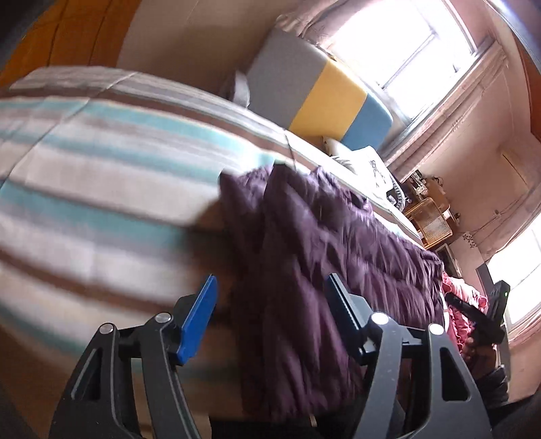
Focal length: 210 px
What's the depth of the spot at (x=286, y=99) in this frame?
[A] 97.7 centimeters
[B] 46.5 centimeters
[A] 97.7 centimeters
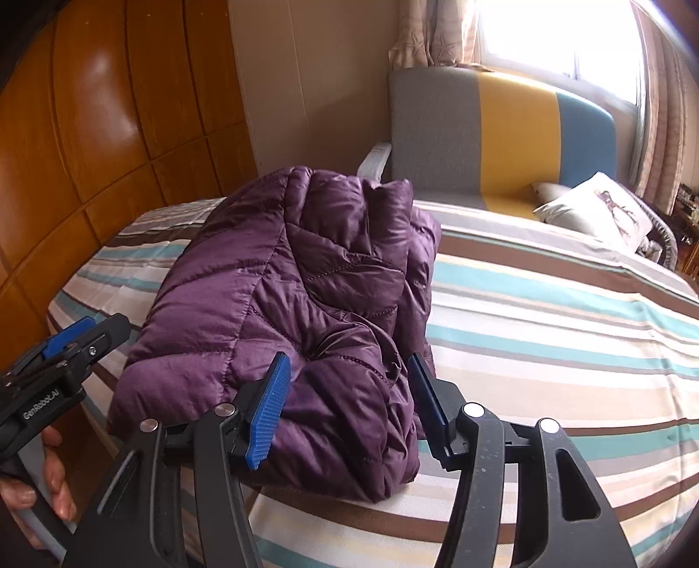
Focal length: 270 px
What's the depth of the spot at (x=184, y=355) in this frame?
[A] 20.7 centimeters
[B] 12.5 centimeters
[B] 12.5 centimeters
